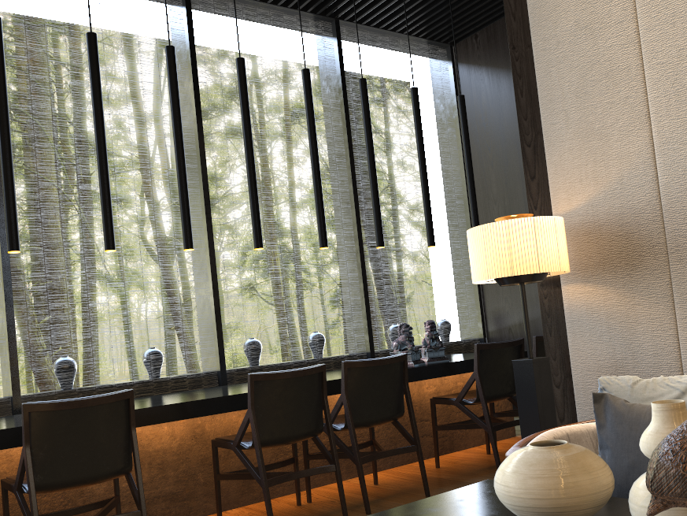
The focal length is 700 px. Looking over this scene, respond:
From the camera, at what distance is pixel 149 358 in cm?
530

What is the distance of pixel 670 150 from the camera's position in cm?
249

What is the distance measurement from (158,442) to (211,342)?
173 centimetres

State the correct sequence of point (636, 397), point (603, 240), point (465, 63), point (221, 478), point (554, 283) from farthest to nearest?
1. point (465, 63)
2. point (221, 478)
3. point (554, 283)
4. point (603, 240)
5. point (636, 397)

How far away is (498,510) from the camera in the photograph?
5.12 feet

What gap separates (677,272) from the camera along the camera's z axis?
246cm

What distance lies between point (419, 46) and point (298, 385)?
16.0ft

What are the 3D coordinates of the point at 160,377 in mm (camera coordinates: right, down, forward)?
(-1418, 931, 5400)

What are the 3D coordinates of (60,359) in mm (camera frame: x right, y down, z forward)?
(-2006, 723, 4963)

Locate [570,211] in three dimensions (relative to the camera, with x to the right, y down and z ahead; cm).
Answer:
(93, -19, 283)

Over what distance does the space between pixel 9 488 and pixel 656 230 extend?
2904 millimetres

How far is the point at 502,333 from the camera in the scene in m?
7.07

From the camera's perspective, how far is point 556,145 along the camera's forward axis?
289 centimetres

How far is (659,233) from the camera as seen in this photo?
2522 mm

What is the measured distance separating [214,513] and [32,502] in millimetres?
1433

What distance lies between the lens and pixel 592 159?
275 cm

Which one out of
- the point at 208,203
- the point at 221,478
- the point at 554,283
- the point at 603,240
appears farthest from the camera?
the point at 208,203

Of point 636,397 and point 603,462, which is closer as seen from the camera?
point 603,462

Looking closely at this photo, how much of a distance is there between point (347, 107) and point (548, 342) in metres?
4.21

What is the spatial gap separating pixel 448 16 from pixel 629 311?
16.4 feet

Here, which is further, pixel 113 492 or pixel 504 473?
pixel 113 492

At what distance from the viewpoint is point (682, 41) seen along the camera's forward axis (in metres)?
2.45

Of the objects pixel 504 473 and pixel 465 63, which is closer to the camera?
pixel 504 473
